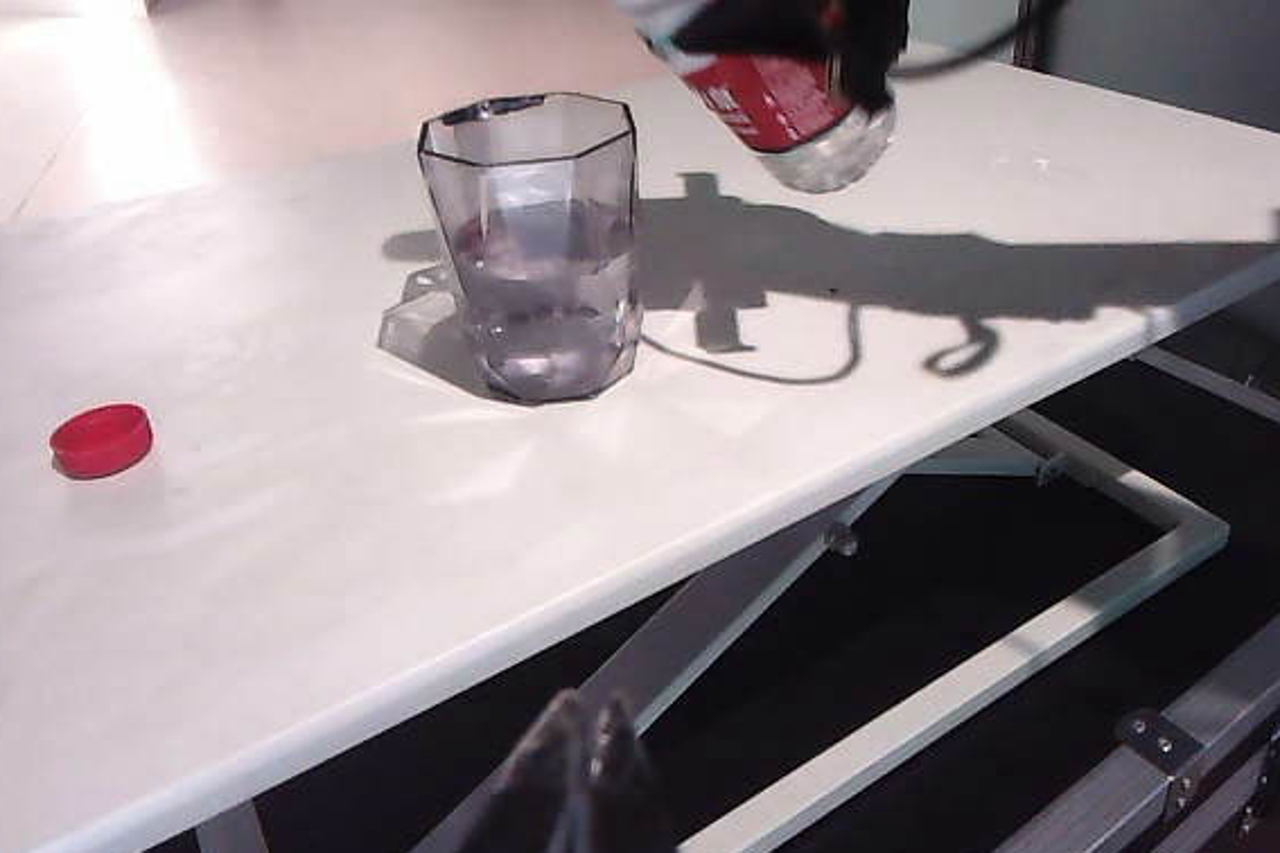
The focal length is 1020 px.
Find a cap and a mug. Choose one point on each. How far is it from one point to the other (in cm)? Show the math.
Cap: at (100, 441), depth: about 37.6 cm
Mug: at (531, 244), depth: about 37.0 cm
Difference across the image: about 17.3 cm
Depth difference = 37.6 - 37.0 = 0.6 cm
Distance = sqrt(difference across the image^2 + depth difference^2) = sqrt(17.3^2 + 0.6^2) = 17.3 cm
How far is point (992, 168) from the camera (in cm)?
58.9
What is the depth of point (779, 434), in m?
0.377
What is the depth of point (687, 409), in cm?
39.4
